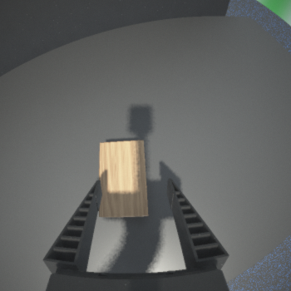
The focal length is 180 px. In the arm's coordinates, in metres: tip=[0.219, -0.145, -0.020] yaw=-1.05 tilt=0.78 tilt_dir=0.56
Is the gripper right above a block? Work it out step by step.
Block: at (123, 180)
Going straight down, the gripper lands at: (135, 192)
Gap right in the image ~ -0.013 m
Gap up in the image ~ 0.015 m
Image right, in the arm's axes = (cos(yaw), sin(yaw)) = (cos(-1.05), sin(-1.05)) = (0.498, -0.867)
Image up, in the arm's axes = (-sin(yaw), cos(yaw)) = (0.867, 0.498)
Move = gap right * image right + gap up * image up = -0.013 * (0.498, -0.867) + 0.015 * (0.867, 0.498) = (0.007, 0.019) m
Target = tip + move = (0.219, -0.145) + (0.007, 0.019) = (0.226, -0.126) m
Length of the move = sqrt(0.007**2 + 0.019**2) = 0.02025 m
Lined up (within 0.02 m)? 0.02025 >= 0.02, so no
